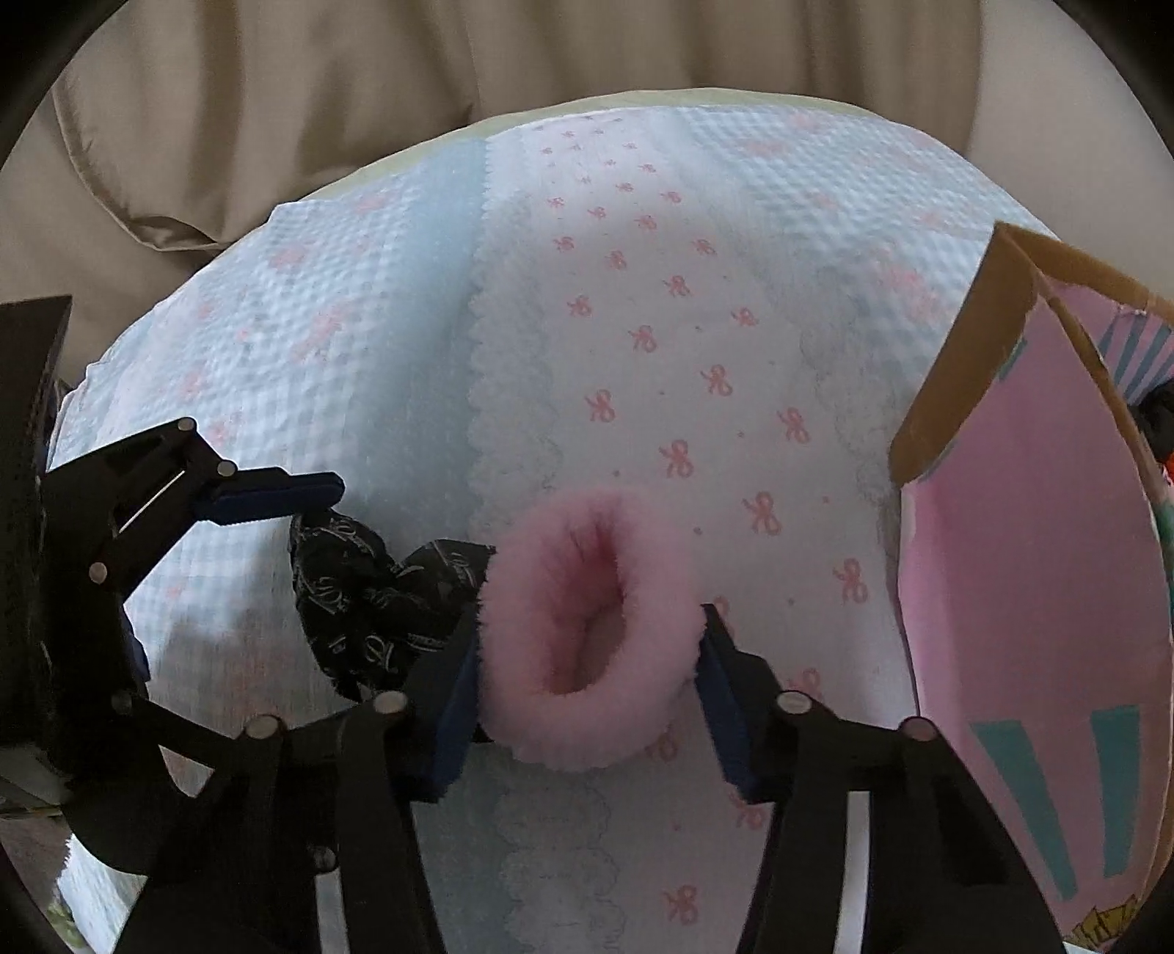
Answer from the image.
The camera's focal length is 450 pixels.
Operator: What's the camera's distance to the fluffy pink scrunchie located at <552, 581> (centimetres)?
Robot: 11.8 cm.
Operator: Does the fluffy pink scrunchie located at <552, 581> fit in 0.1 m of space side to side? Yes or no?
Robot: Yes.
